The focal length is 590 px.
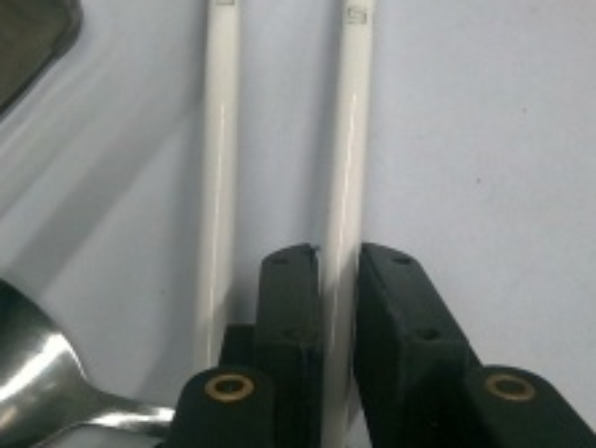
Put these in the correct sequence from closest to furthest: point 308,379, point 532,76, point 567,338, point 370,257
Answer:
point 308,379, point 370,257, point 567,338, point 532,76

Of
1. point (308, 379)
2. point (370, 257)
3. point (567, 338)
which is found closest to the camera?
point (308, 379)

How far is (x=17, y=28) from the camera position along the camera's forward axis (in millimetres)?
117

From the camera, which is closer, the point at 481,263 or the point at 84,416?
the point at 84,416

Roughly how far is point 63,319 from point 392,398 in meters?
0.07

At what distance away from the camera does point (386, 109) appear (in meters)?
0.14

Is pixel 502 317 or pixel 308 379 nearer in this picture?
pixel 308 379

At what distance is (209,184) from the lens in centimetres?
12.4

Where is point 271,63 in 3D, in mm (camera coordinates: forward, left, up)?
(139, 6, 37)

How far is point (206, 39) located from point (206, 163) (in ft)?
0.11

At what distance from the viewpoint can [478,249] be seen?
0.12 meters

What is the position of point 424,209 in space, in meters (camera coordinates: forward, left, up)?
(0.126, -0.027, 0.003)

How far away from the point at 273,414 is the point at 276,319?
0.02 meters

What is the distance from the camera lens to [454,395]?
6.9 centimetres

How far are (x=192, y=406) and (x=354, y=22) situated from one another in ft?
0.35

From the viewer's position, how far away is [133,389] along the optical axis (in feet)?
0.35

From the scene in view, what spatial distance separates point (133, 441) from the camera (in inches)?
4.05

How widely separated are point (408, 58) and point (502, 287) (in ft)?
0.19

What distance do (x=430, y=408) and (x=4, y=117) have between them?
0.355ft

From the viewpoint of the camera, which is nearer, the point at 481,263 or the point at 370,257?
the point at 370,257

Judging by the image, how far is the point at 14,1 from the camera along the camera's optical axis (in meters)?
0.11

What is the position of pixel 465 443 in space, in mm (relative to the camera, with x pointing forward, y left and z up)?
(65, -19, -25)

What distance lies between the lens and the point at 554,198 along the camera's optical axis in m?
0.13
